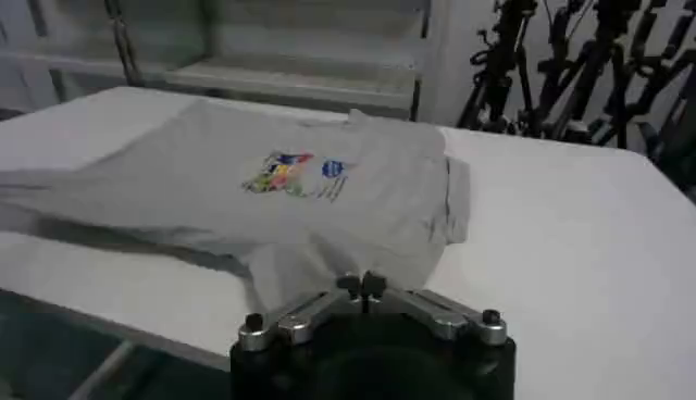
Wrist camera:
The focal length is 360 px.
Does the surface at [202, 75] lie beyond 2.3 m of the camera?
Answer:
No.
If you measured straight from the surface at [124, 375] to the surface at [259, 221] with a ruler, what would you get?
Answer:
About 0.873 m.
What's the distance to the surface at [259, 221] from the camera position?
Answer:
About 0.443 m.
